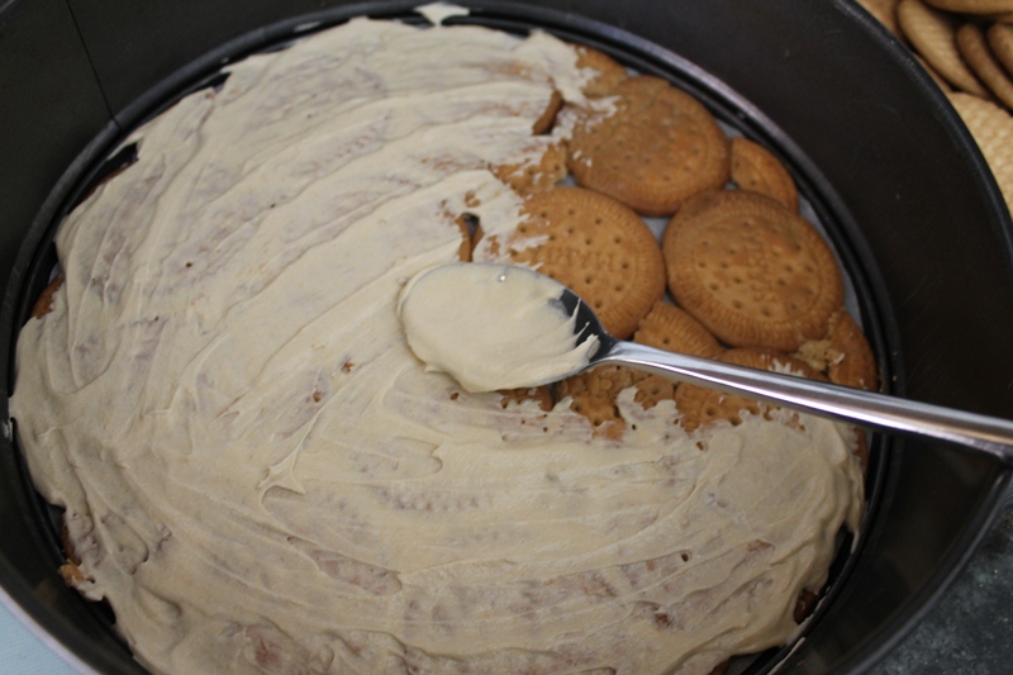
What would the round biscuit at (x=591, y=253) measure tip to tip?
5.9 cm
